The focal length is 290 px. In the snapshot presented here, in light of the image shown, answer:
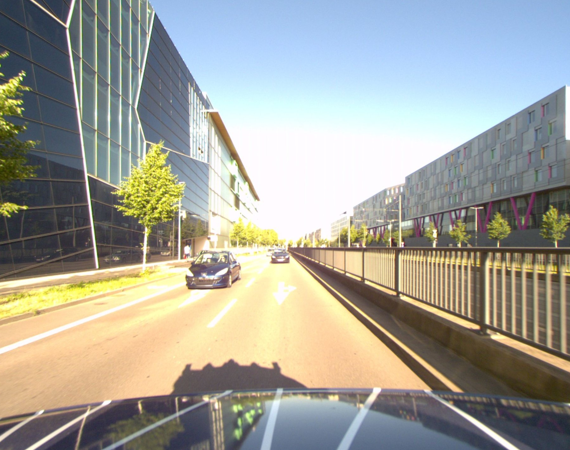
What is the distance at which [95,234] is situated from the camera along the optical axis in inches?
696

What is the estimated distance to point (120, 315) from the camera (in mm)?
7517

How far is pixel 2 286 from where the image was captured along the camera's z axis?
11.4 meters

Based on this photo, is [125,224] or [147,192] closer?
[147,192]

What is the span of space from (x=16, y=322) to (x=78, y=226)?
11.2m

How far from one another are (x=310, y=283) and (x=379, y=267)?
6.49 meters

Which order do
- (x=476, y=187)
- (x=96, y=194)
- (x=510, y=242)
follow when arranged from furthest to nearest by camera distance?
(x=476, y=187), (x=510, y=242), (x=96, y=194)

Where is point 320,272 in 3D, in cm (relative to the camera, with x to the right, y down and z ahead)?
(200, 277, 1647)

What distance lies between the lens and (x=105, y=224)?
1879 cm

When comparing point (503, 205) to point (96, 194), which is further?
point (503, 205)

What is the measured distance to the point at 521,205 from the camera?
59.2 meters

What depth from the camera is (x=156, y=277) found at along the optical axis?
15.4 m

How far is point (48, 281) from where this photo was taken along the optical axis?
13153 millimetres

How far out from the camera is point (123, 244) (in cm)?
2068

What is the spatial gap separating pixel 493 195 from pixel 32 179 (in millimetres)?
77409

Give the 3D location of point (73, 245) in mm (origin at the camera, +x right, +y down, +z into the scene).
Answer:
(-11847, 1206, 15800)

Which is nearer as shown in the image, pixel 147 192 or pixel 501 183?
pixel 147 192

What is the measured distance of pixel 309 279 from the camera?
14.5m

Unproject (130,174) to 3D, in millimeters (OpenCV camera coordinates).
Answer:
(-7846, -2494, 14625)

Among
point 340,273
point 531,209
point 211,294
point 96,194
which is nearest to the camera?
point 211,294

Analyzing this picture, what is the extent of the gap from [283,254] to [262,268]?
6892 millimetres

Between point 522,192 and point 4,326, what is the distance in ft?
240

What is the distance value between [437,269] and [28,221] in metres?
16.7
